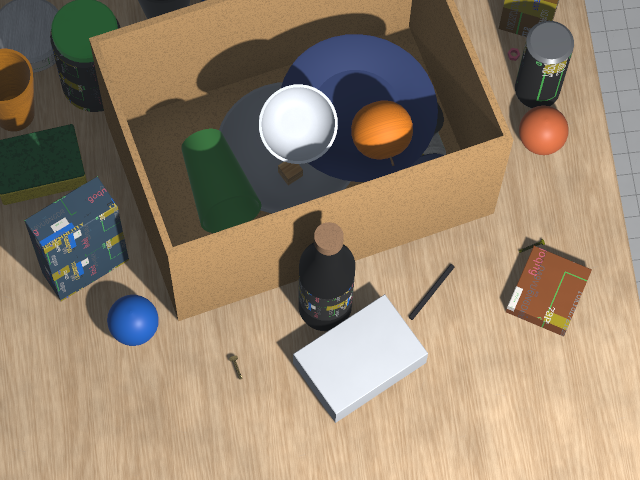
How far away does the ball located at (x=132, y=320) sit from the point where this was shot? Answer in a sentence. The picture puts the ball located at (x=132, y=320) at a depth of 2.28 m.
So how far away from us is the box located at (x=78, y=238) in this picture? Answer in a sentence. Relative to the camera, the box located at (x=78, y=238) sits at a depth of 2.21 m.
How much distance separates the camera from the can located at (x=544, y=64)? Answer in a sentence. From where the picture was taken, the can located at (x=544, y=64) is about 2.31 m away.
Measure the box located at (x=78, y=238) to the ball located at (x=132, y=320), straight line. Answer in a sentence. The distance separating the box located at (x=78, y=238) and the ball located at (x=132, y=320) is roughly 0.12 m.
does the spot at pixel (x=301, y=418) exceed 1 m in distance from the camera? Yes.
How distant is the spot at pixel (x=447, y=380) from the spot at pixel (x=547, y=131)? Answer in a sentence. The 3D distance between the spot at pixel (x=547, y=131) and the spot at pixel (x=447, y=380) comes to 0.30 m.
